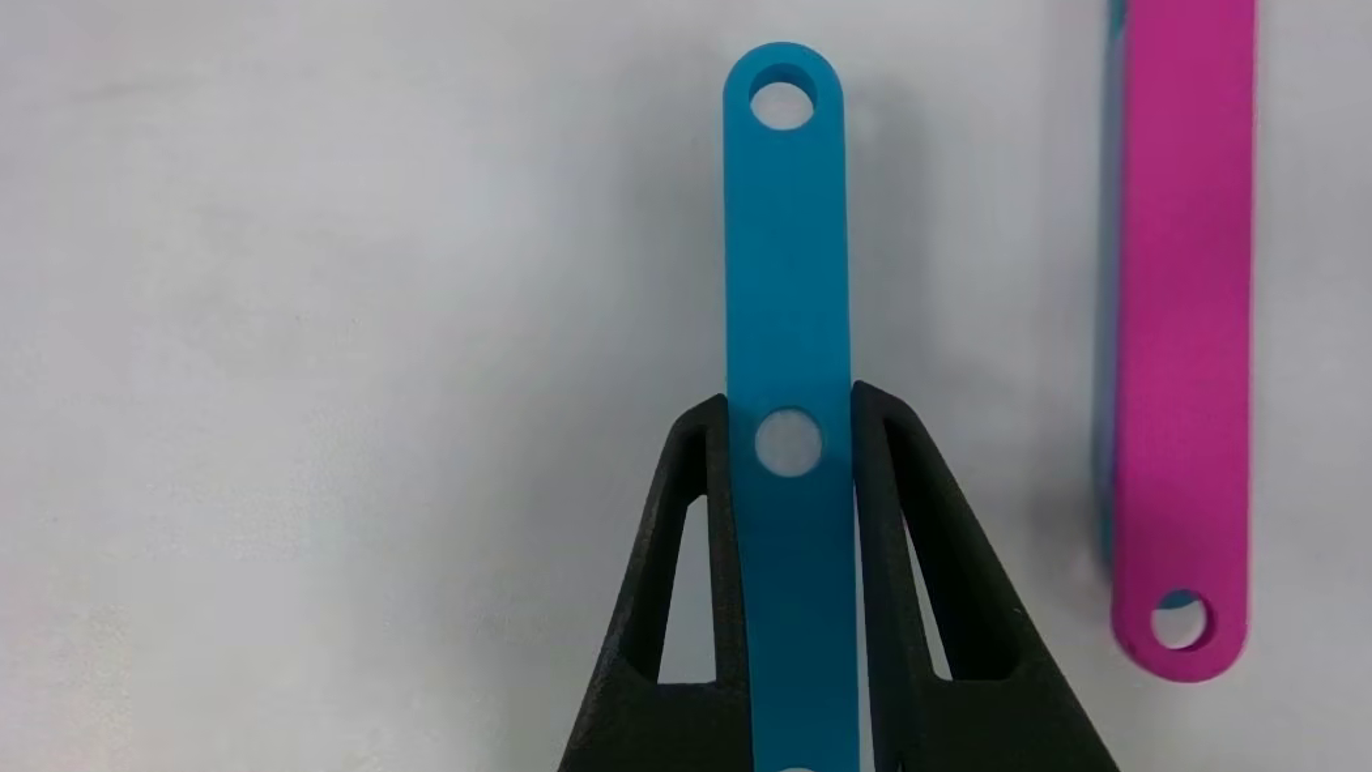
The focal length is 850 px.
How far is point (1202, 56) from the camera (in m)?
0.14
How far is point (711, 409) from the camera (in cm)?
12.8
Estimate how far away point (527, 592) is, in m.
0.14
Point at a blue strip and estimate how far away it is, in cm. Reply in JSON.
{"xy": [784, 163], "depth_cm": 12.9}
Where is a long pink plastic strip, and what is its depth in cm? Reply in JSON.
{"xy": [1191, 26], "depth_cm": 14.0}
